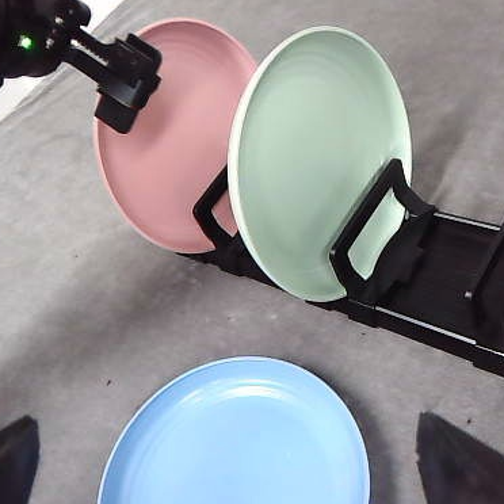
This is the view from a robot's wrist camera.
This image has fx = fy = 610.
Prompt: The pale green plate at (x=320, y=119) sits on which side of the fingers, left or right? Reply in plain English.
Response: With respect to the fingers, the pale green plate at (x=320, y=119) is located on the right.

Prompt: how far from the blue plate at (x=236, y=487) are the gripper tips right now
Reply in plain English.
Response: Straight-line range from the fingertips to the blue plate at (x=236, y=487): 33.2 centimeters.

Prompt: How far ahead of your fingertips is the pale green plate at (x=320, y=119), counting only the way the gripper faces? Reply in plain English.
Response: Depth-wise, along the approach, the pale green plate at (x=320, y=119) lies in front of the fingers by 37.6 centimeters.

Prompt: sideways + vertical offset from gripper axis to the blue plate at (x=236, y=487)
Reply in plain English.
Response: The in-plane displacement from the gripper axis to the blue plate at (x=236, y=487) amounts to 0.6 centimeters right and 21.8 centimeters down.

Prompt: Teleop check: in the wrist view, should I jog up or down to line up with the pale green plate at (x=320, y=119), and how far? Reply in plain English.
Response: The gripper's vertical error to the pale green plate at (x=320, y=119), expressed in its own frame, is 2.3 centimeters up.

